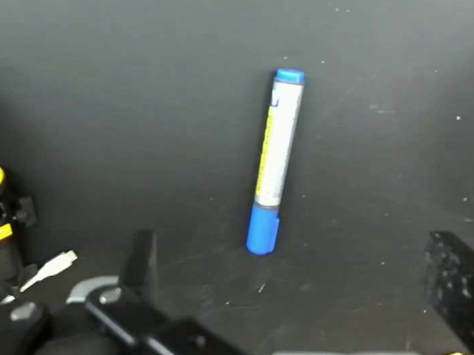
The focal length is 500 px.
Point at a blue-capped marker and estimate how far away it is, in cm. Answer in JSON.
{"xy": [277, 159], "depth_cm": 32.0}
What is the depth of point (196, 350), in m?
0.09
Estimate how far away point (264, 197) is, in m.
0.33
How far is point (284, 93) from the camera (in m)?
0.30
